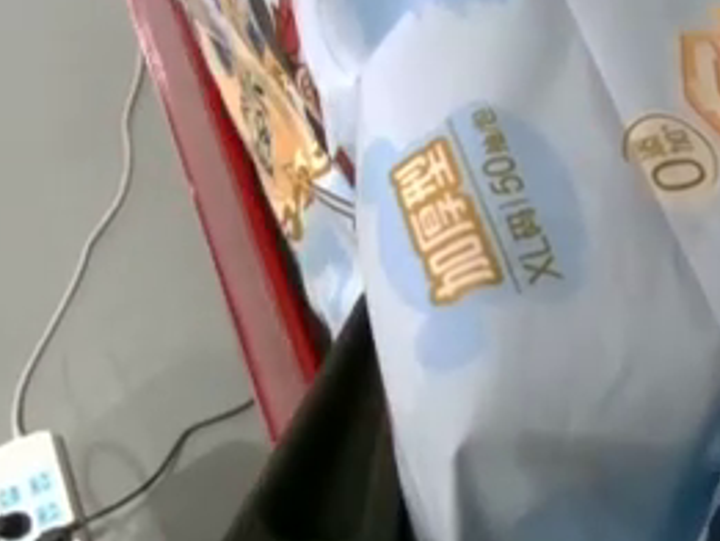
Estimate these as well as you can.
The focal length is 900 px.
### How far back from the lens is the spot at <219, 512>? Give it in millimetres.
about 1131 mm

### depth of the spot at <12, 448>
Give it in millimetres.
about 1212 mm

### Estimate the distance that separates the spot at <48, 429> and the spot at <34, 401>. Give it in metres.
about 0.046 m

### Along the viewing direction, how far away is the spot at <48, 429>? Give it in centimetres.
about 123.2 cm

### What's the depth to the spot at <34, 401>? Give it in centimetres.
about 125.5 cm

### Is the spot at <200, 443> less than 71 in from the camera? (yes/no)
yes

